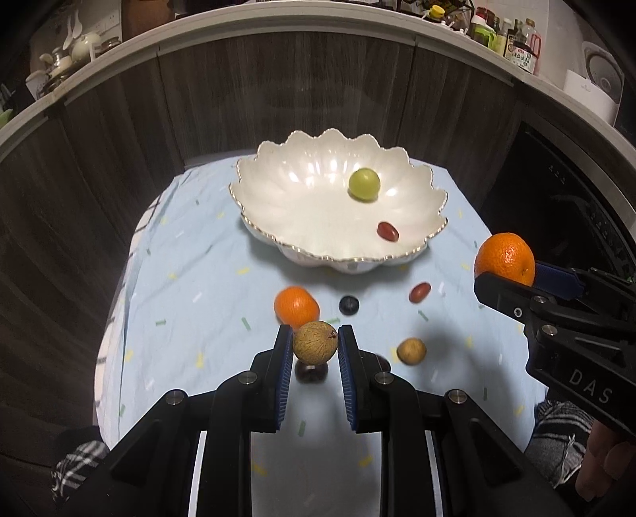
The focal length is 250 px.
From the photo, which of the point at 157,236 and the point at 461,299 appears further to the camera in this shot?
the point at 157,236

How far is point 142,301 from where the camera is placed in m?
0.24

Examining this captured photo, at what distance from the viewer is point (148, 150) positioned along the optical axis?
49.4 centimetres

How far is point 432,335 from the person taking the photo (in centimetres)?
23.9

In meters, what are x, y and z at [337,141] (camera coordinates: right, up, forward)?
(0.039, 0.220, 0.377)

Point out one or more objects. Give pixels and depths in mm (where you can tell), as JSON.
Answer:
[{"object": "white scalloped bowl", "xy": [278, 207], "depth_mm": 340}, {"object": "dark appliance", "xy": [565, 199]}, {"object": "red grape", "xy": [388, 232], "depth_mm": 302}, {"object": "brown longan", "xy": [316, 342], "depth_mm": 106}, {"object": "green grape", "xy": [364, 183], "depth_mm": 332}, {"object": "blueberry", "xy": [349, 305], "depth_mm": 250}]

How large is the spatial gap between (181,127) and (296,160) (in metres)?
0.37

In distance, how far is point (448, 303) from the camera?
0.26 m

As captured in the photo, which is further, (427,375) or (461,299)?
(461,299)

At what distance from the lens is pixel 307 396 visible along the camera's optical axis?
20.1cm

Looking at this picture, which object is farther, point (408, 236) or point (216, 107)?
point (216, 107)

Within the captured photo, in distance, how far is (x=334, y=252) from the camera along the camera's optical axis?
29.5cm

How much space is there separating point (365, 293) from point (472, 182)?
0.73 metres

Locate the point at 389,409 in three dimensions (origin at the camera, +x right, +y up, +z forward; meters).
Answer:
(0.022, -0.040, 0.060)

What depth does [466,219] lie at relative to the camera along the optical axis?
1.137 ft

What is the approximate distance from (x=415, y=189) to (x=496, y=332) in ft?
0.77

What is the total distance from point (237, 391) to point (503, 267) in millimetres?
144

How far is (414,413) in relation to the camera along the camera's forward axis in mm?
56
